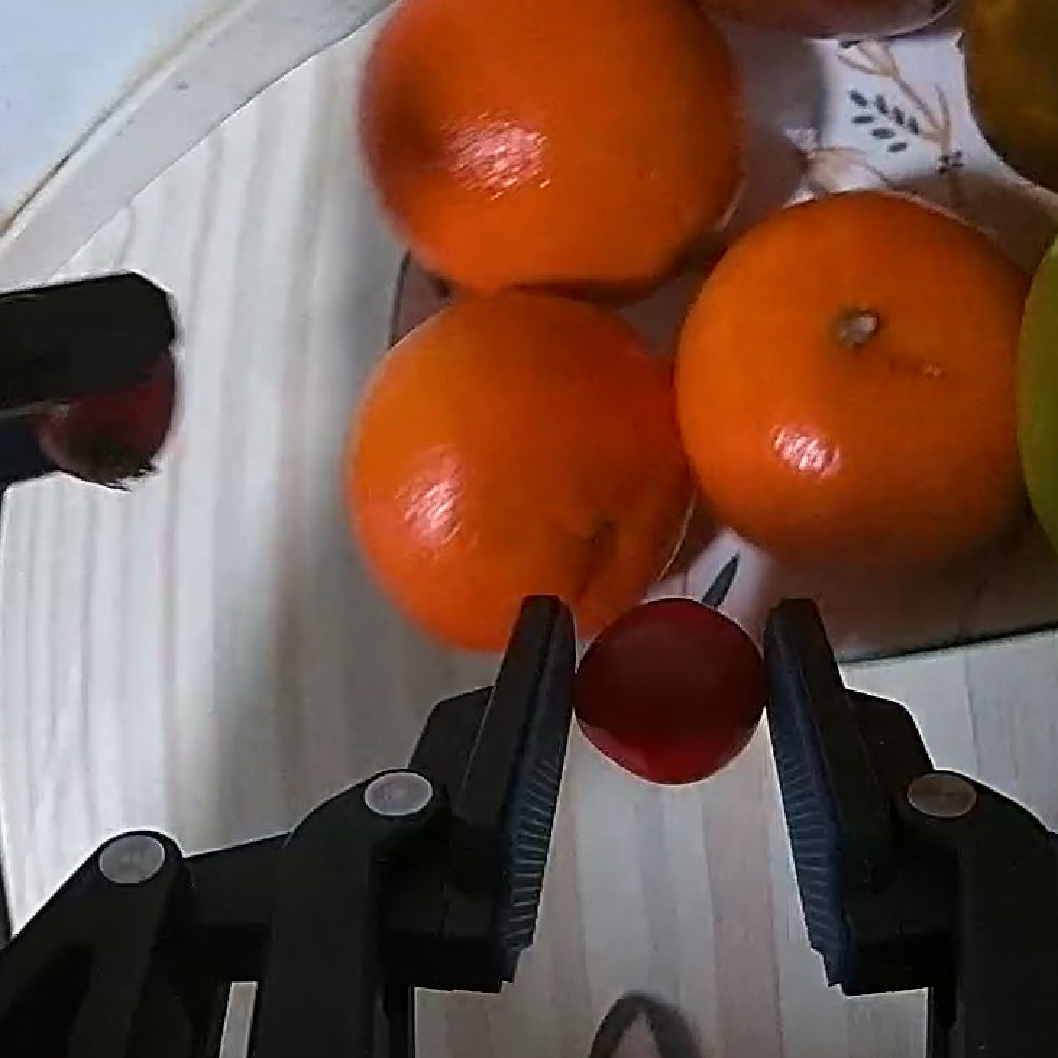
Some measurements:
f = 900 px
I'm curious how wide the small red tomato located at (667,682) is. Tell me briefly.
Maybe 2.5 centimetres.
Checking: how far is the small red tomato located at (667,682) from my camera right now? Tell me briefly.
Close to 11.6 centimetres.
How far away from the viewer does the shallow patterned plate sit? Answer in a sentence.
The shallow patterned plate sits about 19.6 centimetres away.
